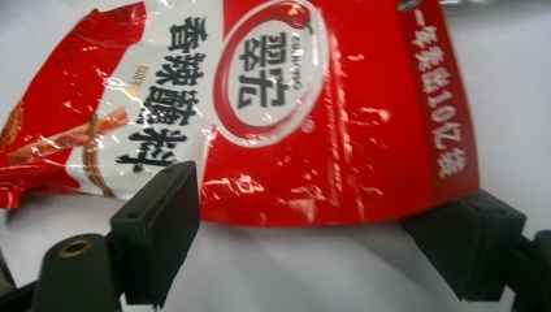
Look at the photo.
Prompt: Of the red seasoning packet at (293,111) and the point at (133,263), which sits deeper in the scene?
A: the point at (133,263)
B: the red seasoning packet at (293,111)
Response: B

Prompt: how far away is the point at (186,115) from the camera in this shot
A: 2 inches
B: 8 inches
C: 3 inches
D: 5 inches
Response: D

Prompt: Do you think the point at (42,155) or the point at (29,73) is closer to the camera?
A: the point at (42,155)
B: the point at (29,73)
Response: A

